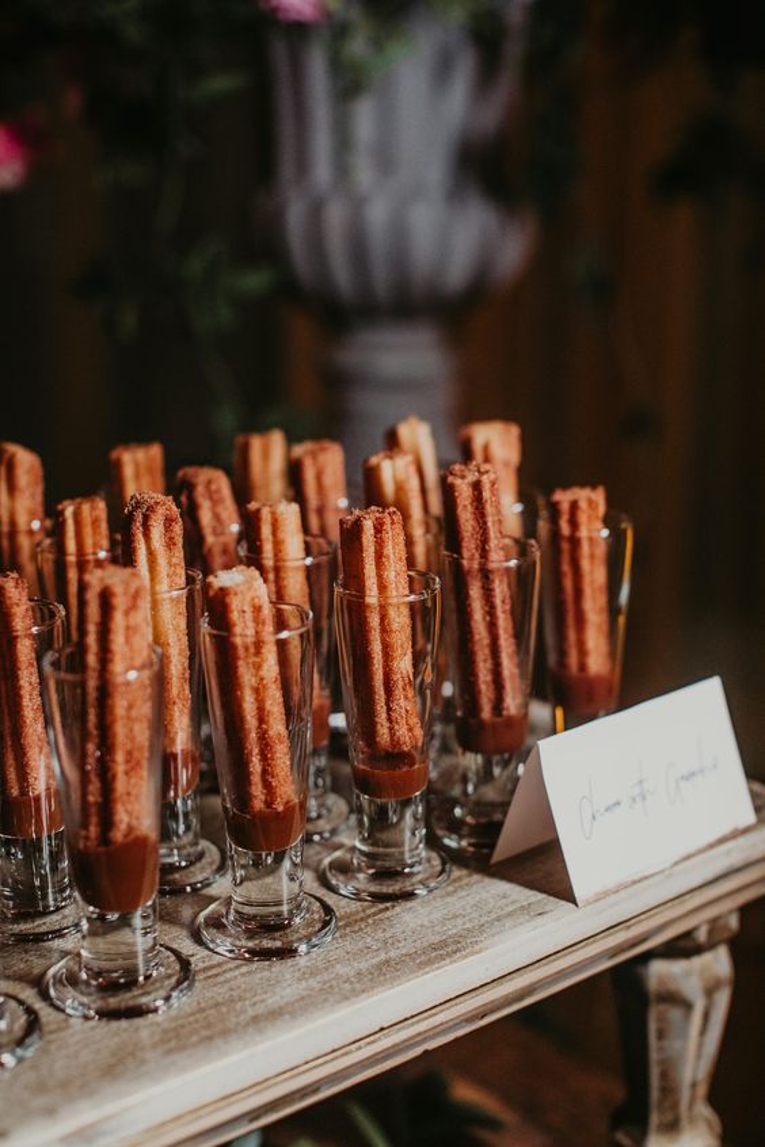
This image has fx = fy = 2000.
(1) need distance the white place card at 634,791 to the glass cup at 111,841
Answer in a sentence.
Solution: The white place card at 634,791 and the glass cup at 111,841 sit about 18.0cm from each other.
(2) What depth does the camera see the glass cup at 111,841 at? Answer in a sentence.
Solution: Measured from the camera, the glass cup at 111,841 is 57.1cm away.
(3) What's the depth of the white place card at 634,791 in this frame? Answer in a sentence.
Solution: The white place card at 634,791 lies at roughly 65.3cm from the camera.
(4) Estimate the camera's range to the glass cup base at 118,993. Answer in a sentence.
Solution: The glass cup base at 118,993 lies at roughly 58.3cm from the camera.
